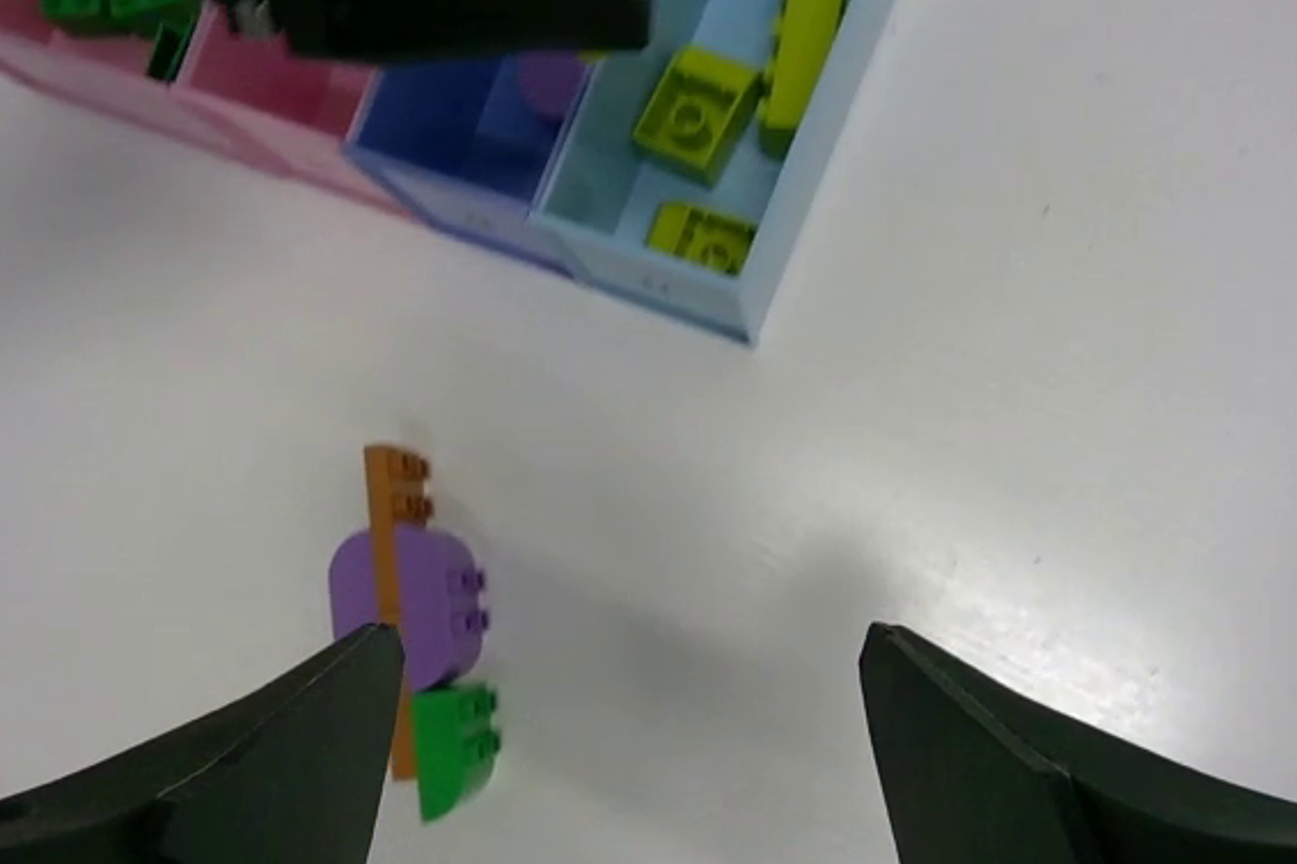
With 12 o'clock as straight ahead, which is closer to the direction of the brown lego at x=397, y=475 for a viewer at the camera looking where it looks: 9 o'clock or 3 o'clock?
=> 9 o'clock
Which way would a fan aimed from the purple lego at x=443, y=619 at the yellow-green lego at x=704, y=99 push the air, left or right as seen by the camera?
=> right
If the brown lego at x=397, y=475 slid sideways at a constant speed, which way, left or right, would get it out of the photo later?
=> right
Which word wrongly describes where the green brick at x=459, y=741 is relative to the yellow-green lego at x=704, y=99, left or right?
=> right
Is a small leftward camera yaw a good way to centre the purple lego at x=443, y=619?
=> yes
